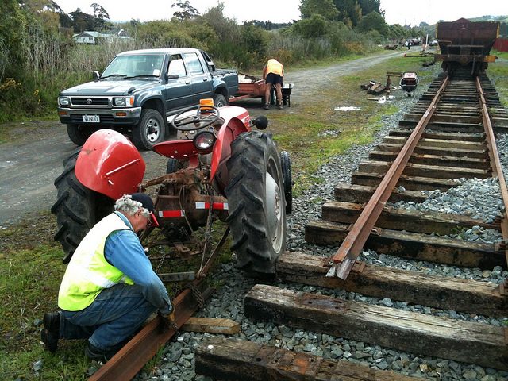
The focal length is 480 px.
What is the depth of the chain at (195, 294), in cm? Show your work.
Edge pixels: (187, 283), (203, 307)
Physical size ≈ 22.4 cm
Apparent size = √((203 − 187)² + (307 − 283)²) = 29 px
Depth = focal length × physical size / apparent size = 480 × 22.4 / 29 = 370.8 cm
